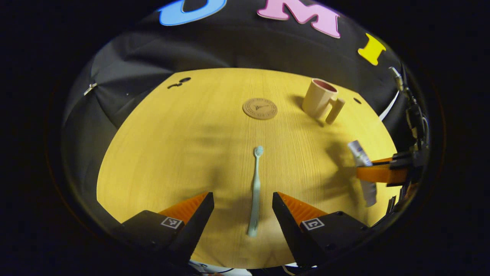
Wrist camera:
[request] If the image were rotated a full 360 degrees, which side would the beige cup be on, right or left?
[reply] Right
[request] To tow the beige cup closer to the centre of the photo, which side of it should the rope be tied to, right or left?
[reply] Left
